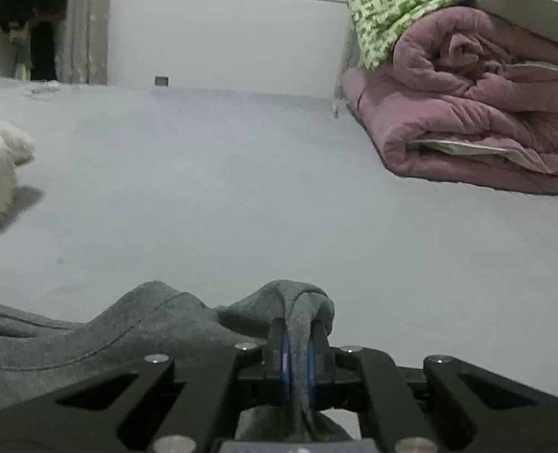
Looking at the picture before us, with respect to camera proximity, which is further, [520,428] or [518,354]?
[518,354]

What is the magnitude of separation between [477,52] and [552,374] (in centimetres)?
54.8

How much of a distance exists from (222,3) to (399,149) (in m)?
1.89

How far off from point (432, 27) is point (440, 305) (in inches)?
19.35

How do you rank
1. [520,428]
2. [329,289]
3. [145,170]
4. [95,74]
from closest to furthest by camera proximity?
[520,428] → [329,289] → [145,170] → [95,74]

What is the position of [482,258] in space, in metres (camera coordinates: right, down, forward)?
(0.222, 0.034, 0.410)

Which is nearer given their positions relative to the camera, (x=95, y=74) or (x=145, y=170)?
(x=145, y=170)

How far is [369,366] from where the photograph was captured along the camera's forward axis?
8.8 cm

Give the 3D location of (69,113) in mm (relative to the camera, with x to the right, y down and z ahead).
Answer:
(-502, -268, 865)

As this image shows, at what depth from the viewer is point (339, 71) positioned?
2114mm

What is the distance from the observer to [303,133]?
81.2cm

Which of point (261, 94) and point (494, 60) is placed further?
point (261, 94)

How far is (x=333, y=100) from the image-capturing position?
121.8cm

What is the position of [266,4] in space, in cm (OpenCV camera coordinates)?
(-7.9, -122.8, 204.4)

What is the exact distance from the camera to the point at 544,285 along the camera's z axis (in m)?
0.36

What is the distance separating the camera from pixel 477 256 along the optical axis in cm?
40.9

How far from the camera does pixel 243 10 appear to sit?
6.780 ft

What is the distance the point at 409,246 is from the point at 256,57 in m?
2.01

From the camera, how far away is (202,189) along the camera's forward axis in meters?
0.51

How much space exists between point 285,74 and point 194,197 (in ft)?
6.16

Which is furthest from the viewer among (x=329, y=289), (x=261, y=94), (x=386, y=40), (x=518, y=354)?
(x=261, y=94)

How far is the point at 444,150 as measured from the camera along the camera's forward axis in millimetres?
625

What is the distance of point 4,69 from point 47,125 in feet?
6.27
